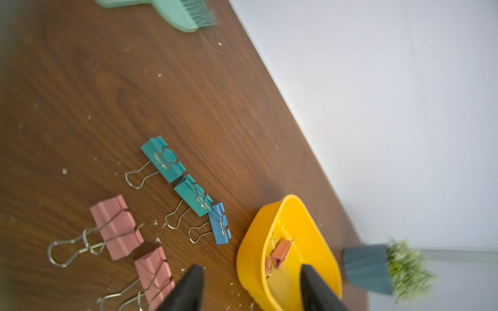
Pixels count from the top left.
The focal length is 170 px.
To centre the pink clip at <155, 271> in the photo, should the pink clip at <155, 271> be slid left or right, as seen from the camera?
Right
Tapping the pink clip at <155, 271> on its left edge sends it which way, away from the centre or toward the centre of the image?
Toward the centre
